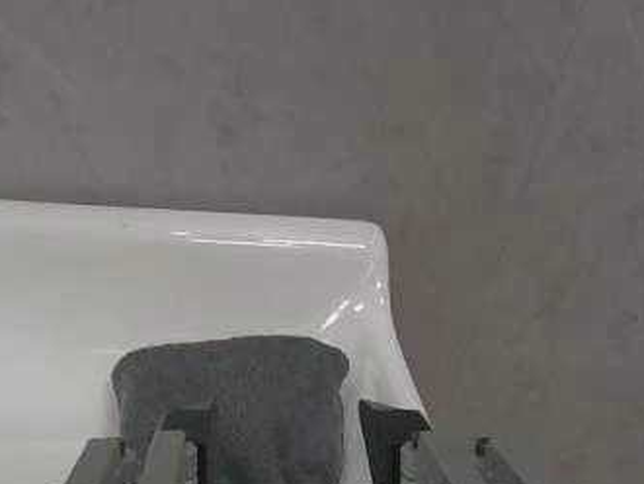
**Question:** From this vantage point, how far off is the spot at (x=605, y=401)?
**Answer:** 50.7 cm.

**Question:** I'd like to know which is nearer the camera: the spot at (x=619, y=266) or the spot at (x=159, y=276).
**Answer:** The spot at (x=159, y=276).

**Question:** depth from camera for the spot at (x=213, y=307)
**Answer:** 35.1 cm.

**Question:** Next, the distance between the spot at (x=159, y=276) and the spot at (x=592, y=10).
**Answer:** 23.3 cm.

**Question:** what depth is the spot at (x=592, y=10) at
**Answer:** 36.1 cm.

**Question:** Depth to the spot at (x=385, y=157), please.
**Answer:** 37.7 cm.

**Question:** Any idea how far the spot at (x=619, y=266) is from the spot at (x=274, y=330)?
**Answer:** 21.4 cm.

